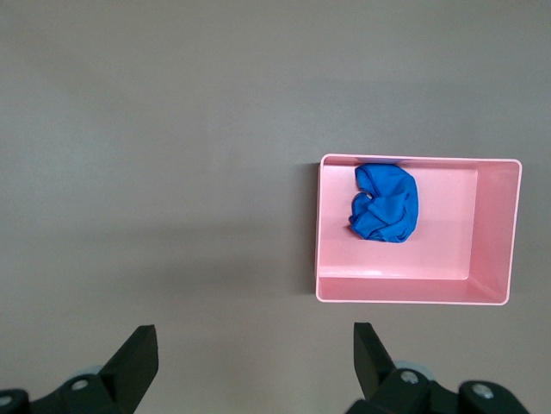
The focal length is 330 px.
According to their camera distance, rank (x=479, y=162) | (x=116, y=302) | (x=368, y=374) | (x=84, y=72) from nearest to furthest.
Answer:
(x=368, y=374) < (x=479, y=162) < (x=84, y=72) < (x=116, y=302)

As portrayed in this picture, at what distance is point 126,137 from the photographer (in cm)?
62.7

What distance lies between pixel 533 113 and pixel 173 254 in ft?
2.407

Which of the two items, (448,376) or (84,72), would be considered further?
(448,376)

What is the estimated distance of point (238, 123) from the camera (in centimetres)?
62.3

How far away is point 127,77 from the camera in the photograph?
0.614m

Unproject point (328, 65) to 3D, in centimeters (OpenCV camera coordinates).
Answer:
(9.3, -26.1, 61.0)

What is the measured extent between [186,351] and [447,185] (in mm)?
612

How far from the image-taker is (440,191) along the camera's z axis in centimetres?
63.4

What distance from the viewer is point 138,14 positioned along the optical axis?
601 millimetres

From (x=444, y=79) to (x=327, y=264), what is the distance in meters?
0.408

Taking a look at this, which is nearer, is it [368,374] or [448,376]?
[368,374]

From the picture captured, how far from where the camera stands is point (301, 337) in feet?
2.200

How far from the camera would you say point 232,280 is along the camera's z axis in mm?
658

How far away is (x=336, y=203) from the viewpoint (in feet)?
2.094

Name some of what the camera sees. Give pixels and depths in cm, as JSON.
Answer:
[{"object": "wad", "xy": [385, 203], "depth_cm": 60.3}, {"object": "tub", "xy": [504, 234], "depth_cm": 56.5}]

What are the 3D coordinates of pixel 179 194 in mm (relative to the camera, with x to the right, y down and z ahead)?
(-188, -27, 639)

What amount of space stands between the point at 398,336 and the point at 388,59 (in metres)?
0.536
